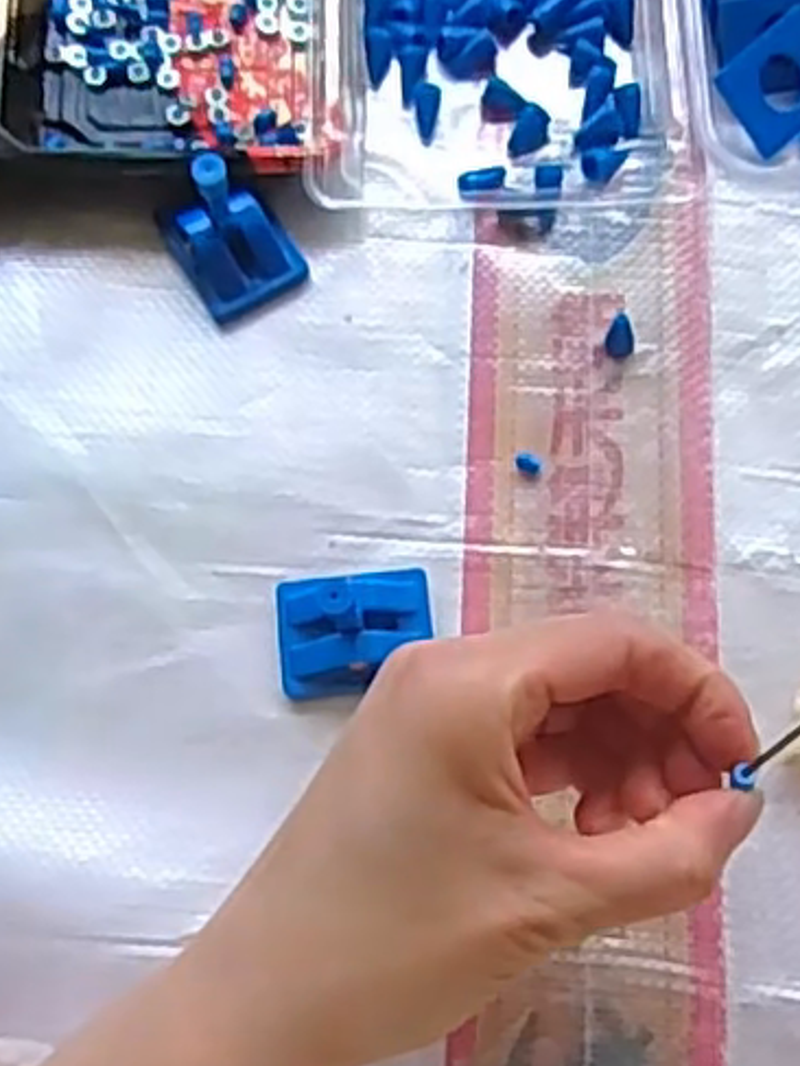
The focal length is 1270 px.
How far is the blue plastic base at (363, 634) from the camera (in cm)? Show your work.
Endpoints: (276, 633), (433, 633)
Real size: about 4.5 cm
Size in pixels = 433 - 276 = 157 px
Distance from the camera = focal length * real size / size in pixels = 1270 * 4.5 / 157 = 36.4 cm
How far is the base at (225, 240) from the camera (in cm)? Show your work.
Endpoints: (191, 157), (285, 299)
Real size: about 5.2 cm
Size in pixels = sqrt((285 - 191)^2 + (299 - 157)^2) = 170 px
Distance from the camera = focal length * real size / size in pixels = 1270 * 5.2 / 170 = 38.8 cm
